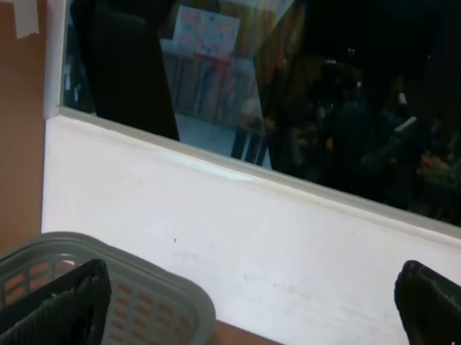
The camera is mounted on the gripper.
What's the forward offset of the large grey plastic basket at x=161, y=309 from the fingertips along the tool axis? Close to 26.0 cm.
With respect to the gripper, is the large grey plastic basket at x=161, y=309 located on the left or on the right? Confirmed: left.
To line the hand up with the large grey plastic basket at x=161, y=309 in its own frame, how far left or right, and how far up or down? Move 12.8 cm to the left and 32.6 cm down.
